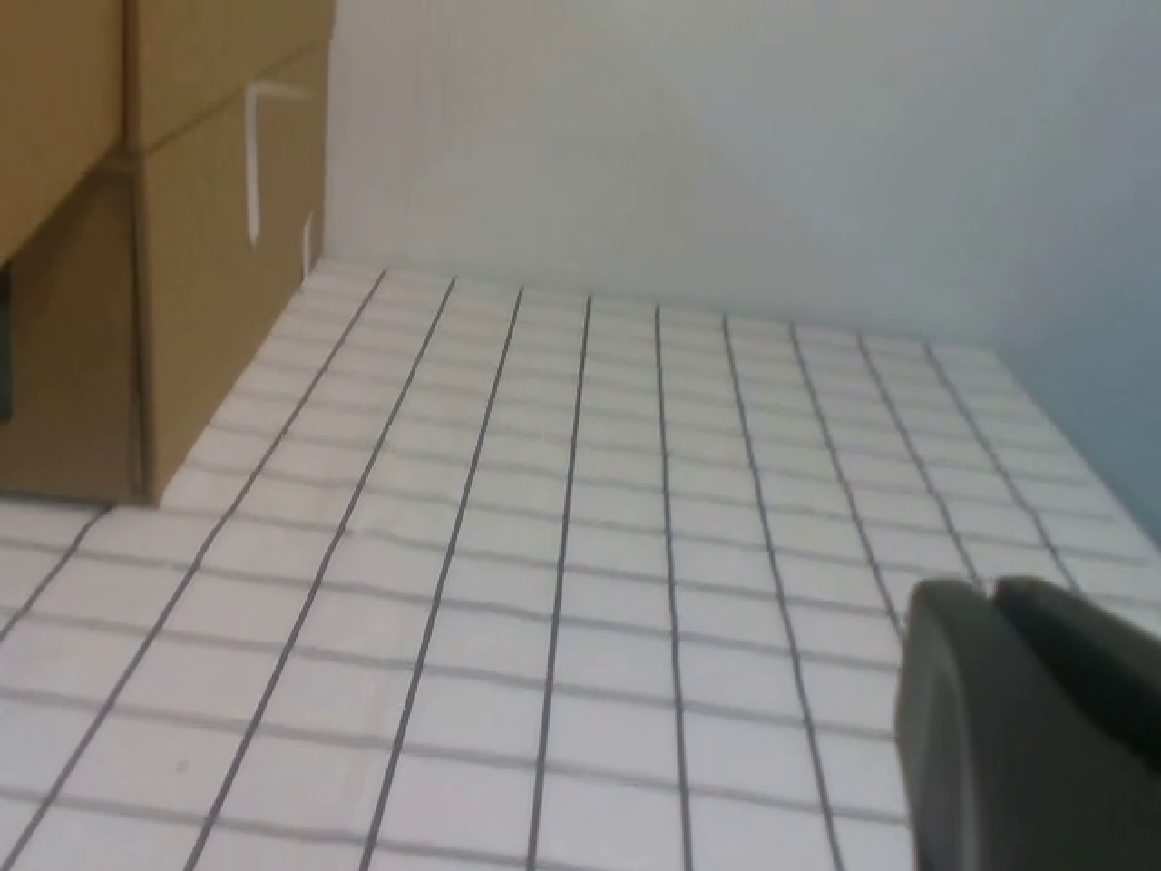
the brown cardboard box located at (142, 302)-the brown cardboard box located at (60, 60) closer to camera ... The brown cardboard box located at (60, 60)
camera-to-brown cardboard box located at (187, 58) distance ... 434 millimetres
